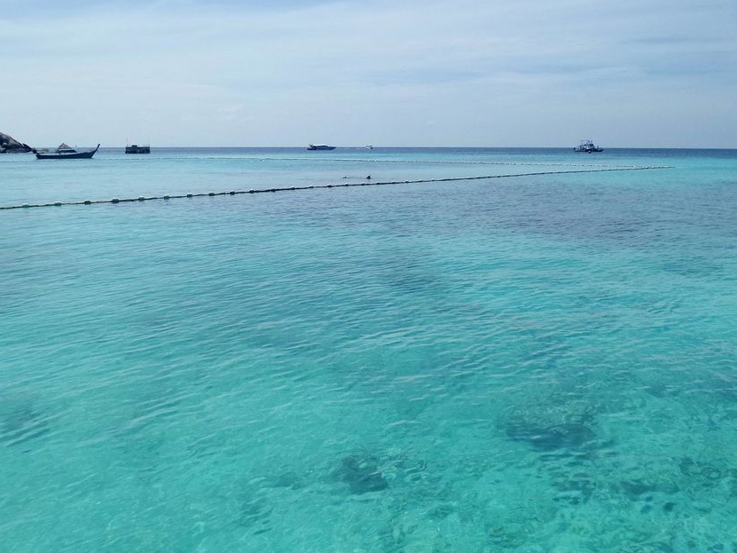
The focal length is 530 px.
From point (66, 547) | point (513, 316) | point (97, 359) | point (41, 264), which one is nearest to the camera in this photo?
point (66, 547)

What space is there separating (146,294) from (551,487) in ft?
45.8

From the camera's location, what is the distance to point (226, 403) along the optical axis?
34.6 ft

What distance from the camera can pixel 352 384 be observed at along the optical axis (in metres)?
11.3

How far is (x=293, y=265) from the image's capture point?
70.9 ft

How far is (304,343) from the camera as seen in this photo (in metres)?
13.4

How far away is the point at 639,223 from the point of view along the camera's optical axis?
33.6 m

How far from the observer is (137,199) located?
45190mm

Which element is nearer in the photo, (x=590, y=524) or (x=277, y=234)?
(x=590, y=524)

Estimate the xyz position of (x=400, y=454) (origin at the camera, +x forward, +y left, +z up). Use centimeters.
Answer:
(899, -53, -298)

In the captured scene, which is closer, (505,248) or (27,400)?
(27,400)

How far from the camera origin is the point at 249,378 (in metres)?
11.6

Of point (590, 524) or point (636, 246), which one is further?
point (636, 246)

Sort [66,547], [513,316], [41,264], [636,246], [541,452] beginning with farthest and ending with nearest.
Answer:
[636,246] > [41,264] > [513,316] > [541,452] > [66,547]

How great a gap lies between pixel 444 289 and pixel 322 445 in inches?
389

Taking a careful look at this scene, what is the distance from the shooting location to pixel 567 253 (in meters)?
24.2

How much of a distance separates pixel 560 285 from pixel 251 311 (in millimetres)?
10779

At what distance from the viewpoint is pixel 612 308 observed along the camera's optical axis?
16.3 m

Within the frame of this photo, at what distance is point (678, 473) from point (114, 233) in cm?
2855

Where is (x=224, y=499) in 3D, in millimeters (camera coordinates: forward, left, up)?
(7958, 2137, -3296)

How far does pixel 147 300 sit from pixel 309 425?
9263 millimetres

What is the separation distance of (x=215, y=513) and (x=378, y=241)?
20.0 meters

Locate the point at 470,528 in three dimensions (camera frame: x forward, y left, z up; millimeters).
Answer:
(7424, -1399, -3452)
